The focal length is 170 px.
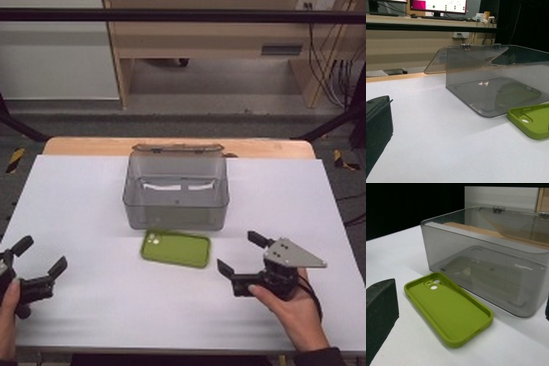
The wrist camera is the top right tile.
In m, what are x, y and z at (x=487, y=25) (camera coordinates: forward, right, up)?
(1.721, 0.312, 0.687)

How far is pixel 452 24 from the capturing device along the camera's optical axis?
1.51m

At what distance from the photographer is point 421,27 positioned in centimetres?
112.1

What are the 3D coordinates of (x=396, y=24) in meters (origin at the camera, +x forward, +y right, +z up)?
(1.029, -0.385, 0.429)

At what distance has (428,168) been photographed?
185 mm

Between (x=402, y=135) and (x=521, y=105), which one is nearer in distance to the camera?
(x=402, y=135)

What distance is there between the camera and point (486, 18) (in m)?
1.92

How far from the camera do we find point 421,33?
143.2 cm

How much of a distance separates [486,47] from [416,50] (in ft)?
3.81

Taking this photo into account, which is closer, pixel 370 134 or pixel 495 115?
pixel 370 134

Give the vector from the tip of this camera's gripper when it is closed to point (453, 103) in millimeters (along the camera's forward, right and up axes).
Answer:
(223, -16, -18)

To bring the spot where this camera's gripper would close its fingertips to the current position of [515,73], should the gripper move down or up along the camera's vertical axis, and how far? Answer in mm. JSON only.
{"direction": "up", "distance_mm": 36}

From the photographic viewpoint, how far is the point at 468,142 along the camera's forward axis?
0.23 m

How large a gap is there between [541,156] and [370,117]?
228 millimetres

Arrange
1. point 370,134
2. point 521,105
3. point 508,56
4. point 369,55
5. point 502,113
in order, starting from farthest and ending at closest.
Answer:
point 369,55
point 508,56
point 521,105
point 502,113
point 370,134

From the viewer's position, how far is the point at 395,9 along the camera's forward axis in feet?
5.61

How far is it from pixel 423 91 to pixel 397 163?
0.661ft

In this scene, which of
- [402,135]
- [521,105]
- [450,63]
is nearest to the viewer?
[402,135]

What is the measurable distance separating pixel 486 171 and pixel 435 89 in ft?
0.78

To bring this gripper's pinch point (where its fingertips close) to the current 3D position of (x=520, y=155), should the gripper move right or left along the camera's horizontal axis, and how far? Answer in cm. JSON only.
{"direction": "right", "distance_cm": 7.6}

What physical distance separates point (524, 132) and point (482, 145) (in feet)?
0.26

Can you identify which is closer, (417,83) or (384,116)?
(384,116)

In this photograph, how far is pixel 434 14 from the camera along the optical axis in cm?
180.0

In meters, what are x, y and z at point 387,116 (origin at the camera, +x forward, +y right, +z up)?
(0.077, -0.033, -0.012)

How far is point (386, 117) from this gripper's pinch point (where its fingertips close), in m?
0.06

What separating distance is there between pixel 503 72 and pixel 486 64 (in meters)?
0.03

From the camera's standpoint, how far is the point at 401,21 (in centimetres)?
131.2
